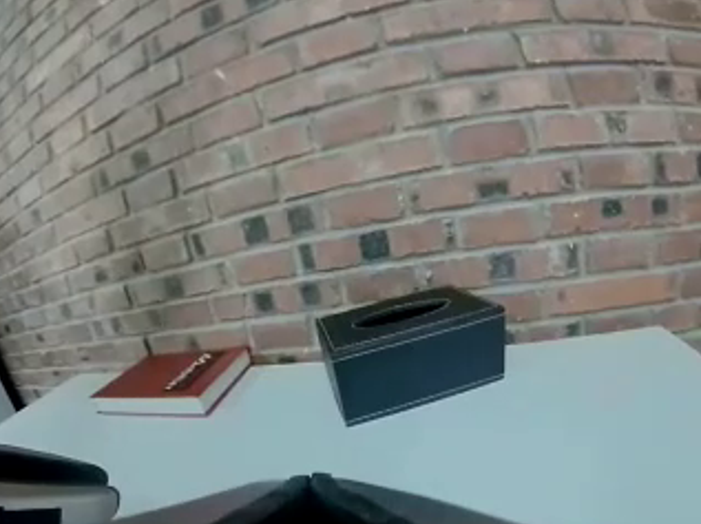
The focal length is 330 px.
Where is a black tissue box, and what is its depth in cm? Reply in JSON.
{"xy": [401, 354], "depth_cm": 33.3}
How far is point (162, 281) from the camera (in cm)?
57.4
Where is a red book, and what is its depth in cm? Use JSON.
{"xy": [171, 381], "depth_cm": 48.8}
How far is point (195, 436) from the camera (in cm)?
39.8
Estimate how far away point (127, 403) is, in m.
0.47
